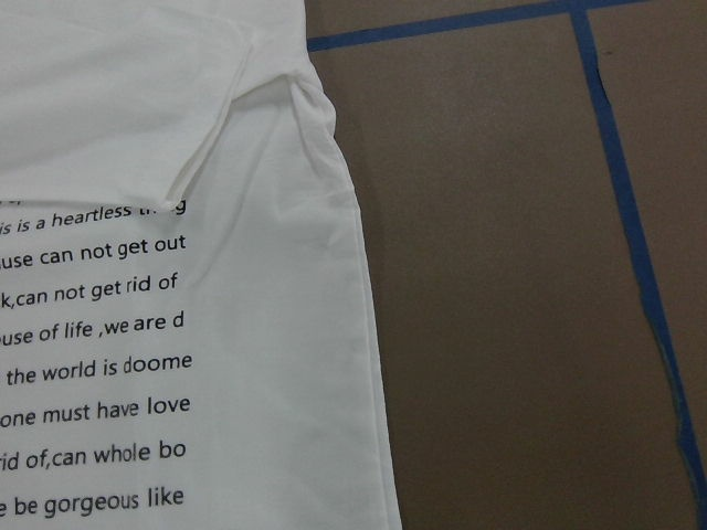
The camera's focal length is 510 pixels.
1. Give the depth of the point at (276,70) relative to the camera.
Its depth is about 12.4 in.
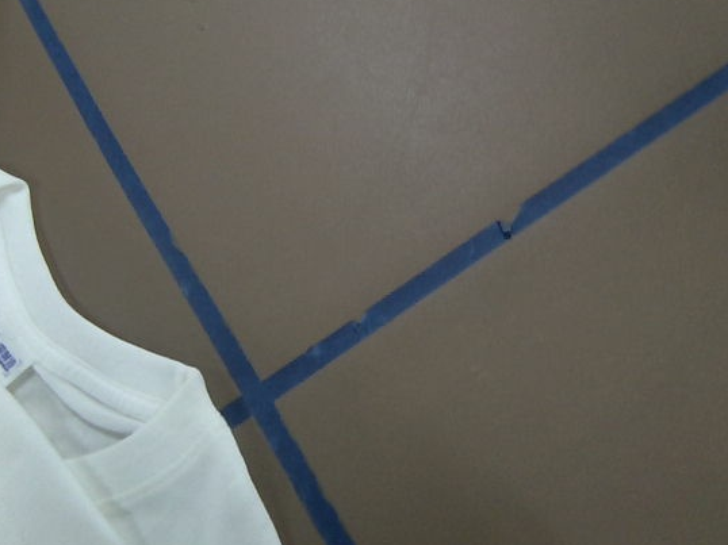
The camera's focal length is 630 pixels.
2. Give the depth of the point at (182,415) relative to the camera.
Its depth is about 10.1 in.
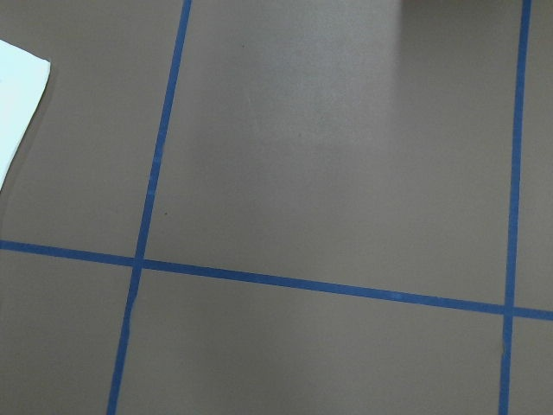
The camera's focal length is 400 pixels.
3. Give the depth of the point at (441,114) relative to the camera.
Its depth is about 17.9 in.
